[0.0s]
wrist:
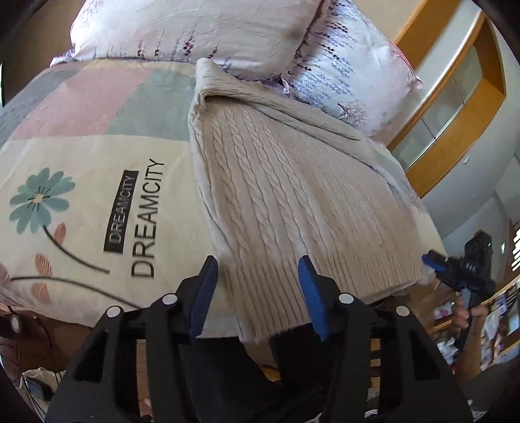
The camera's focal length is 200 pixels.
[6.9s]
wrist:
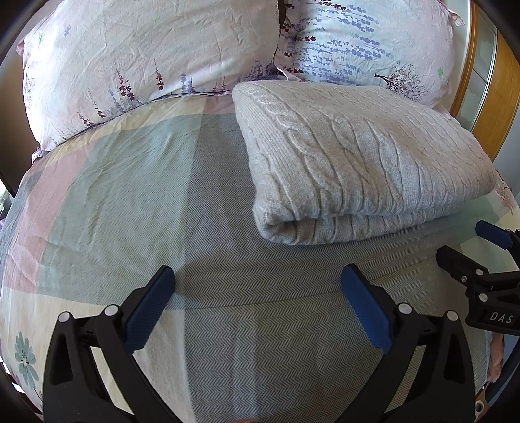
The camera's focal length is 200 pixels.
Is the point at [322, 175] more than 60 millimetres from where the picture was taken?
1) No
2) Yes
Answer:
2
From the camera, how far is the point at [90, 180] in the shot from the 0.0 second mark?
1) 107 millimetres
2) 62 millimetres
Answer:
1
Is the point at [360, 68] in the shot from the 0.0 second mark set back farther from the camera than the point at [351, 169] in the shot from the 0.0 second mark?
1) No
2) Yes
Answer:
2
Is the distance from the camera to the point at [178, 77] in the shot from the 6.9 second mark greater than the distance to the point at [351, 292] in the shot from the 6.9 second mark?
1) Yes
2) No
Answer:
1
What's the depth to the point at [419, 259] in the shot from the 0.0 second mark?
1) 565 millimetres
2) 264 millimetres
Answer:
2
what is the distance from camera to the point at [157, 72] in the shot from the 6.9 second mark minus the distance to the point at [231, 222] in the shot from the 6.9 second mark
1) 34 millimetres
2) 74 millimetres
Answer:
2
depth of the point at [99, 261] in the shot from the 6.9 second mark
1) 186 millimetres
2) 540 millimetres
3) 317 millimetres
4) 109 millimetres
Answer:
4
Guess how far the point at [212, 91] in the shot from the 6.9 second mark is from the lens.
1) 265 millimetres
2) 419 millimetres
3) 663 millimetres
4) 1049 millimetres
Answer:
1
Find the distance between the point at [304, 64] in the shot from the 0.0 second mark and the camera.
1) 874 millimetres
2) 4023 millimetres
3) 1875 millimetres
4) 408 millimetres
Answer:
4
